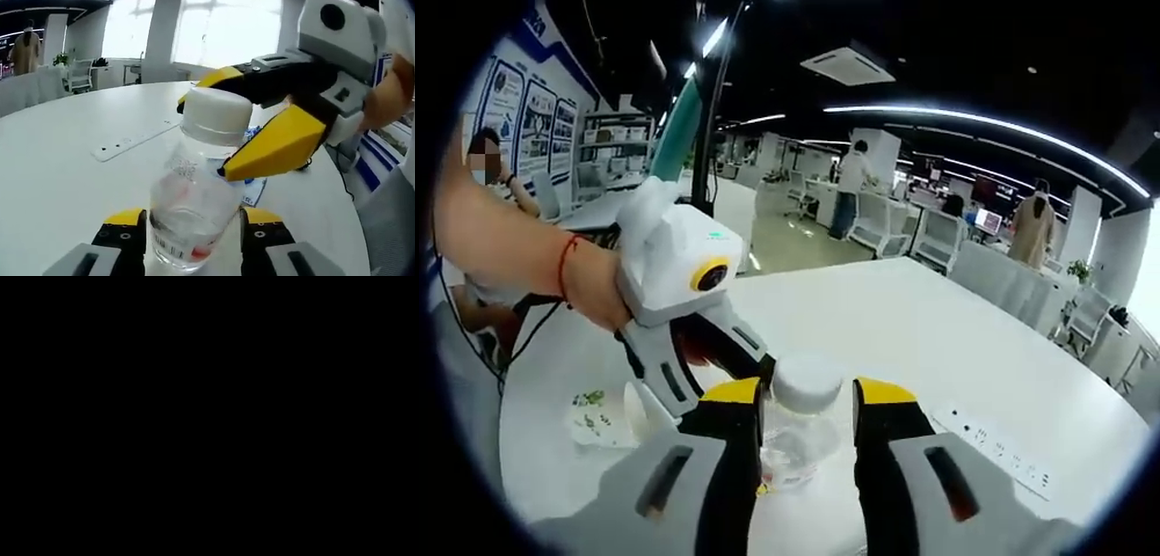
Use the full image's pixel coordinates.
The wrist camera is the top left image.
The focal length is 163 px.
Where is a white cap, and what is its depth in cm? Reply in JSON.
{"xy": [216, 113], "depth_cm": 6.5}
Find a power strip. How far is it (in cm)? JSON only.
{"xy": [131, 140], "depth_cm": 36.1}
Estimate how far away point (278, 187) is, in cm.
29.0
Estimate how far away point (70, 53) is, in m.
3.81
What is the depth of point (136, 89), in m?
0.89
